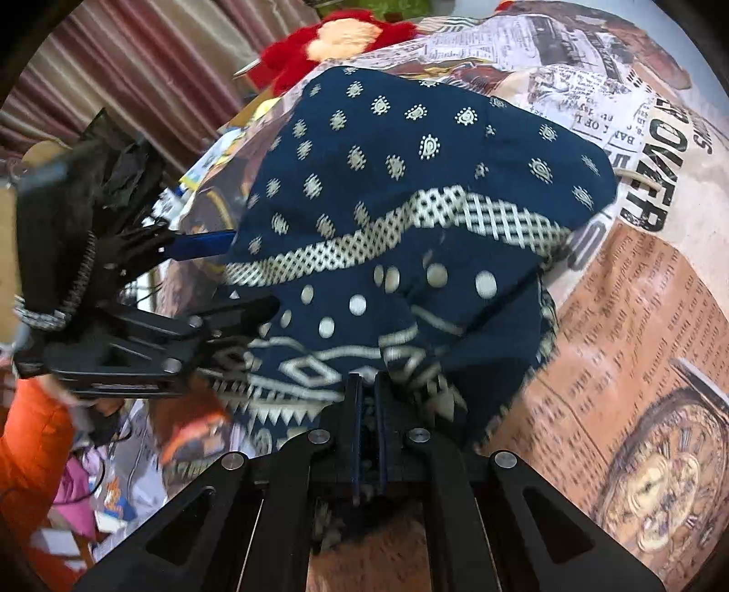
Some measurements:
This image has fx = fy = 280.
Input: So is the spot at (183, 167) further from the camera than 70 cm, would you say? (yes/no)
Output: Yes.
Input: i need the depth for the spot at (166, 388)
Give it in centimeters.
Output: 10.4 cm.
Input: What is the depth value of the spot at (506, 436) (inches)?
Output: 4.0 in.
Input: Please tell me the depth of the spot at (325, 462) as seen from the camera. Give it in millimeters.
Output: 72 mm.
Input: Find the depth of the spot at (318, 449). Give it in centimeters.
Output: 7.3 cm.
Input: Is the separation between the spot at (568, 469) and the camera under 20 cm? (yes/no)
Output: Yes.
